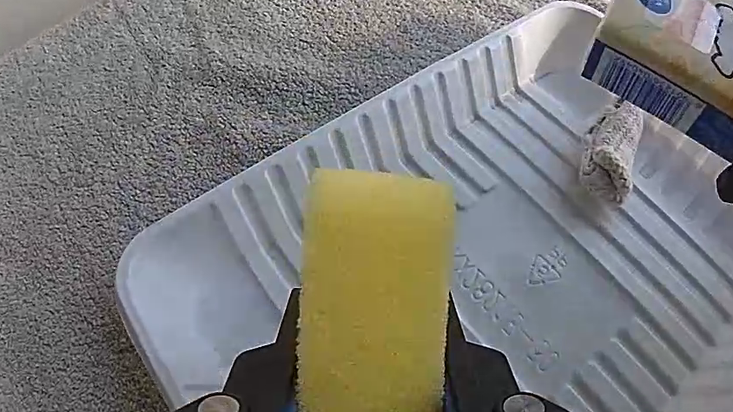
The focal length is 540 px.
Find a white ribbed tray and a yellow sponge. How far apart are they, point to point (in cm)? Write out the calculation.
White ribbed tray: at (632, 310), depth: about 19.8 cm
Yellow sponge: at (376, 336), depth: about 9.0 cm
Difference in the image plane: about 11.3 cm
Depth difference = 19.8 - 9.0 = 10.8 cm
Straight-line distance = sqrt(difference in the image plane^2 + depth difference^2) = sqrt(11.3^2 + 10.8^2) = 15.6 cm
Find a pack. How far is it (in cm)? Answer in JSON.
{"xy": [702, 50], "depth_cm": 13.6}
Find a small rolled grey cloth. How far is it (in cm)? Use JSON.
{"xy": [610, 154], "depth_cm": 21.8}
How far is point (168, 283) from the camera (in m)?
0.19
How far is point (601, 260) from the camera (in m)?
0.21
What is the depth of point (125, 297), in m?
0.17
